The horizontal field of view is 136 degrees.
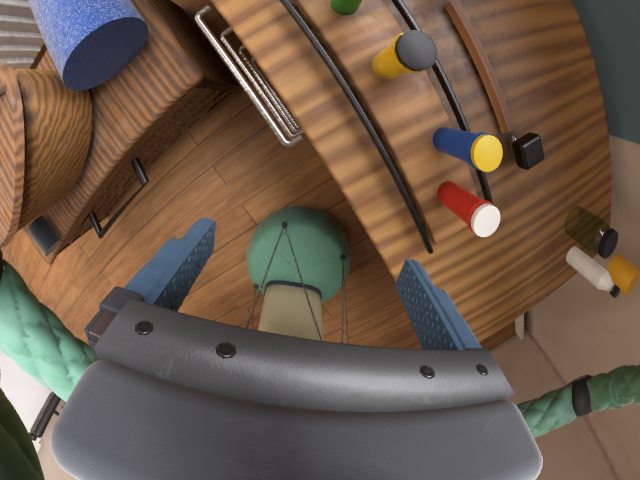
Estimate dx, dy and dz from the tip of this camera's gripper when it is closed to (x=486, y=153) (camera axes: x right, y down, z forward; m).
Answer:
(0.212, -0.116, 0.128)

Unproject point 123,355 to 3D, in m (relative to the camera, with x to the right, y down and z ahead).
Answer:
(-0.042, 0.024, 0.043)

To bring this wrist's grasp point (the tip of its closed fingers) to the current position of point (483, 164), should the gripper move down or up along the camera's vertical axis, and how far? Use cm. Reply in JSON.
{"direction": "up", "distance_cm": 10.3}

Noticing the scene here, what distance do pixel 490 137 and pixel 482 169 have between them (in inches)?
1.68

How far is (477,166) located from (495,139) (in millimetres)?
44

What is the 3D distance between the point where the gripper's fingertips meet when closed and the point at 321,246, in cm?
108.4

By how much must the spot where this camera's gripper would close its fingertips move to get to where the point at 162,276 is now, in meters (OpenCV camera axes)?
(-0.053, 0.005, -0.065)

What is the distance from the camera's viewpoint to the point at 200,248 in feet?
0.39

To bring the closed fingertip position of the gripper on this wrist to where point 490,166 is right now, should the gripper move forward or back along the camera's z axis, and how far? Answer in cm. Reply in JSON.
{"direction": "forward", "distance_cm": 13.6}

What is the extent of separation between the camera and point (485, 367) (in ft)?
0.21

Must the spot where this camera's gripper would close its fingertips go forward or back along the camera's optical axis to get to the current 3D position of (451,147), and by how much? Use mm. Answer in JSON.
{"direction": "forward", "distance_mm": 187}

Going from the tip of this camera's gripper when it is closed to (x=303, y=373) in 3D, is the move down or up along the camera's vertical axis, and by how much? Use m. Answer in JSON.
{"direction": "down", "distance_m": 0.021}

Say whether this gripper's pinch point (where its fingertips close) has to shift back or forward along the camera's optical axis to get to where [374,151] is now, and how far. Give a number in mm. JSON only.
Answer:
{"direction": "forward", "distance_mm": 284}

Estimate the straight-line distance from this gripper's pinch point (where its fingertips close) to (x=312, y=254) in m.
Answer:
1.10

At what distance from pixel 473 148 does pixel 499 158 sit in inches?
1.68

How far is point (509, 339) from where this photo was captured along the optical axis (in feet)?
6.63

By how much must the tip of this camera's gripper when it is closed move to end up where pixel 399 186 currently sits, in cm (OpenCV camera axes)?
(13.3, -9.5, 26.5)

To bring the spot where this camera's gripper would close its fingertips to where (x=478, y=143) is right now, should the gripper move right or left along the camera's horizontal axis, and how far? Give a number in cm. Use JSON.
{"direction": "right", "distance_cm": 19.8}

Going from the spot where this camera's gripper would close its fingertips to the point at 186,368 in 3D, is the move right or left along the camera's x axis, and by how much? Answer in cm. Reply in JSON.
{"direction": "left", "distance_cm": 2.2}

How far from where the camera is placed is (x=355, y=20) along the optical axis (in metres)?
0.31
